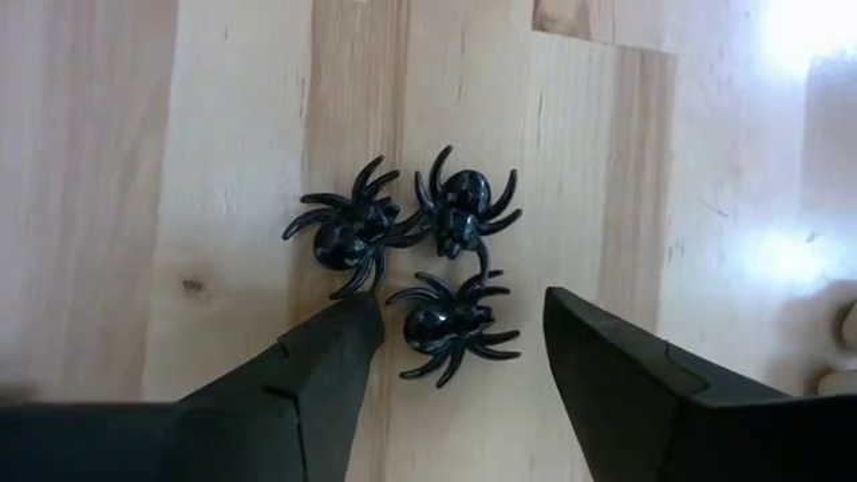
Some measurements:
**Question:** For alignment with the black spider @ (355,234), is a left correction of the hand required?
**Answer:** Yes.

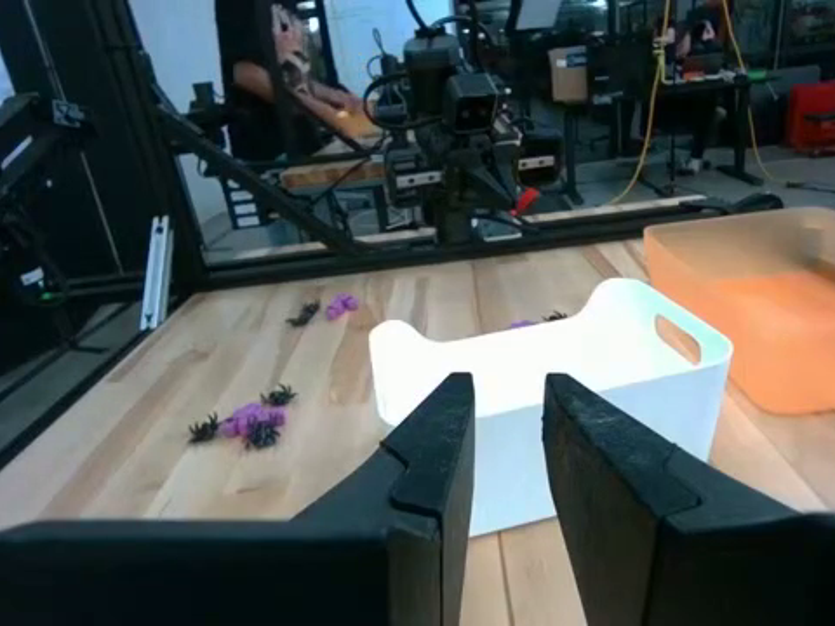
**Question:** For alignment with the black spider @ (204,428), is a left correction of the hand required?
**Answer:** Yes.

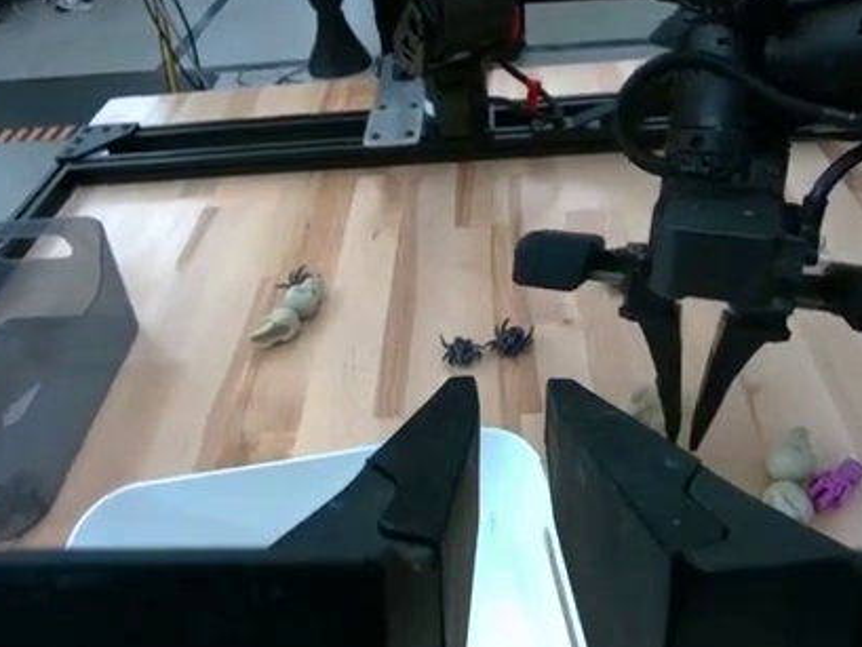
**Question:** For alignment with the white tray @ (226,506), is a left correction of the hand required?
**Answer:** Yes.

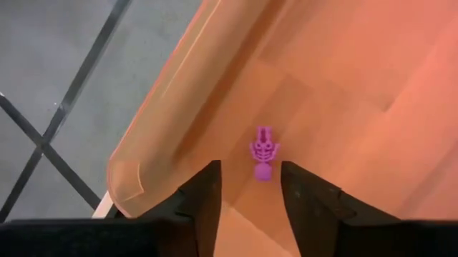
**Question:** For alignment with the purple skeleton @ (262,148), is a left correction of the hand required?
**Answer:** No.

